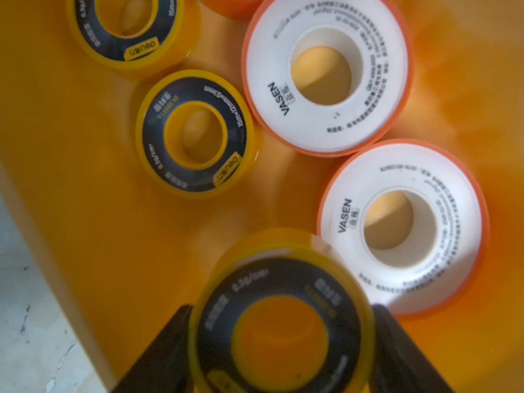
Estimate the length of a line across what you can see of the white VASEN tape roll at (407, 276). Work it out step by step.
Physical size: about 6.7 cm
Opposite edges: (356, 154), (459, 288)
Size in the image = sqrt((459 - 356)^2 + (288 - 154)^2) = 169 px
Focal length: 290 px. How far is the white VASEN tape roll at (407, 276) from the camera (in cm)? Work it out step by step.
Depth = focal length * physical size / size in the image = 290 * 6.7 / 169 = 11.5 cm
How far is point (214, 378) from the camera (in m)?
0.072
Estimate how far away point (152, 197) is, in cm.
13.6
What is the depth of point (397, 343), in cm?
7.5
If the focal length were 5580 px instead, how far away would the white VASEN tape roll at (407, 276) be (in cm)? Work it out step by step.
Depth = focal length * physical size / size in the image = 5580 * 6.7 / 169 = 221.2 cm
